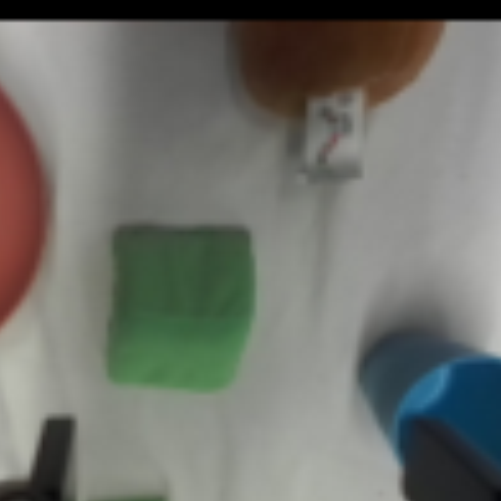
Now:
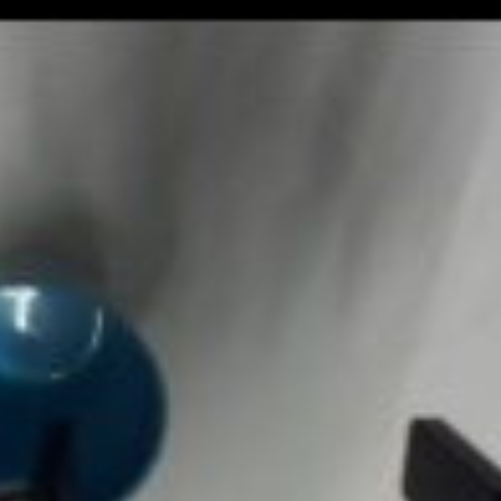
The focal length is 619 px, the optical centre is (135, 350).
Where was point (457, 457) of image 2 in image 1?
on the gripper
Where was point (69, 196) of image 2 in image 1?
[431, 301]
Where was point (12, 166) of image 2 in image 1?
[400, 285]
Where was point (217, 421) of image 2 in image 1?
out of view
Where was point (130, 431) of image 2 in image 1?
out of view
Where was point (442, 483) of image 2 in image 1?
on the gripper
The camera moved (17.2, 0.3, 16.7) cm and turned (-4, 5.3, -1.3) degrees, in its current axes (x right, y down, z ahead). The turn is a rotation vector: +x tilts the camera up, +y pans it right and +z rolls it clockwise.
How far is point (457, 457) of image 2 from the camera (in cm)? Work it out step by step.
In image 1: it moves with the camera, so can't triangulate
Depth ≈ 12.7 cm
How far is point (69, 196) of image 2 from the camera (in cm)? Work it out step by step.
In image 1: (431, 301)
Lens distortion: small
Corrected for the turn = (431, 301) rotated by (4, -5.3, 1.3) degrees = (367, 266)
Shift in x = 367 - 69 = 298 px
Pixels from centre = 367 - 135 = 232 px
Depth = (focal length * move right - pixels from centre * move ahead) / shift = (619 * 17.2 - 232 * 16.7) / 298 = (10646.8 - 3874.4) / 298 = 6772.4 / 298 = 22.7 cm
